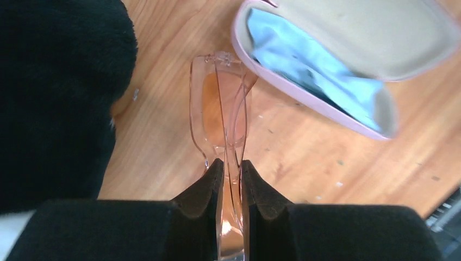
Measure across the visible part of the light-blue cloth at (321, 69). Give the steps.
Actual size ≈ 12.1 cm
Endpoints: (247, 27), (374, 100)
Size in the image = √((374 - 247)² + (100 - 27)²) = 146 px
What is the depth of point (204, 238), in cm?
5.3
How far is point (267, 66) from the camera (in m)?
0.155
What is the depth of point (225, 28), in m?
0.181
